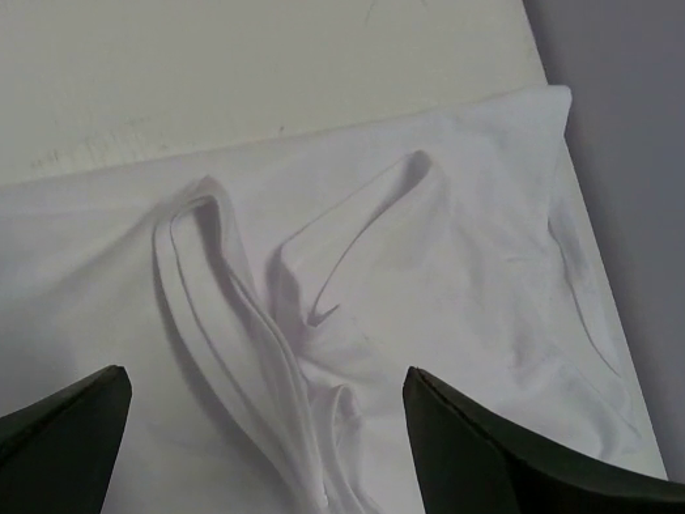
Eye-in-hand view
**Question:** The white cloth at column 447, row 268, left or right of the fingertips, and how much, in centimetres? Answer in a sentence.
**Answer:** Seen from the wrist camera, the white cloth at column 447, row 268 is offset from the fingertips by 9.8 centimetres to the right.

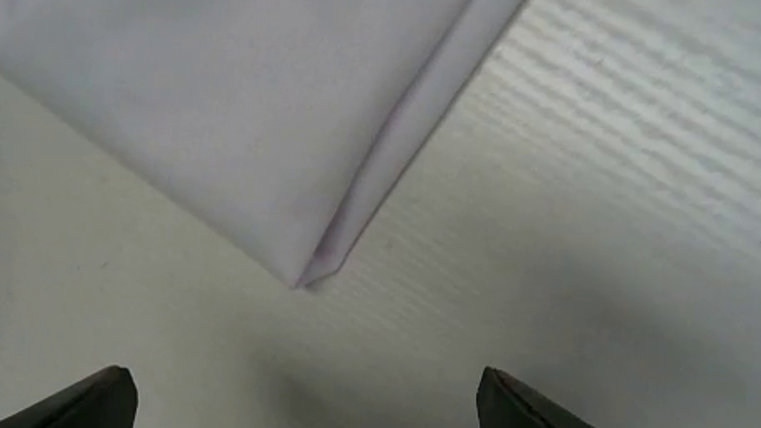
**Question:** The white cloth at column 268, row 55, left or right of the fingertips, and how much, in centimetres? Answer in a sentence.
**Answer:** Seen from the wrist camera, the white cloth at column 268, row 55 is offset from the fingertips by 1.4 centimetres to the left.

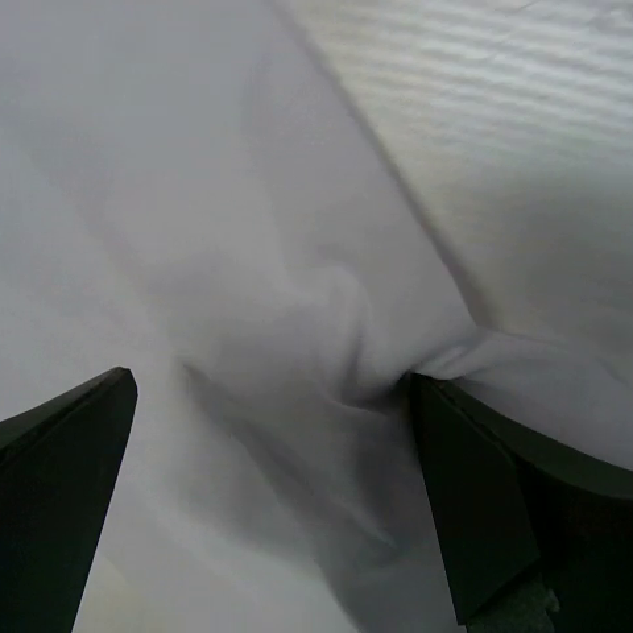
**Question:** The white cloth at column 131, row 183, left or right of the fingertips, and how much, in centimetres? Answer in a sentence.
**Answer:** Seen from the wrist camera, the white cloth at column 131, row 183 is offset from the fingertips by 4.9 centimetres to the left.

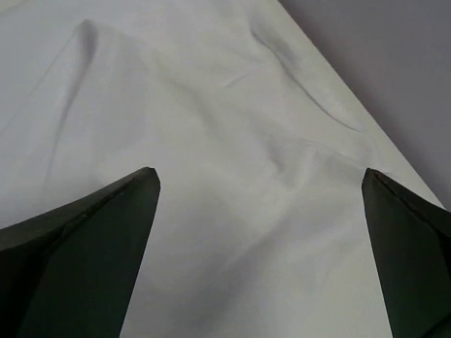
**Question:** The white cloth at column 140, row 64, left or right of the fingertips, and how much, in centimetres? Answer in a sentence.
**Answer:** Seen from the wrist camera, the white cloth at column 140, row 64 is offset from the fingertips by 6.8 centimetres to the left.

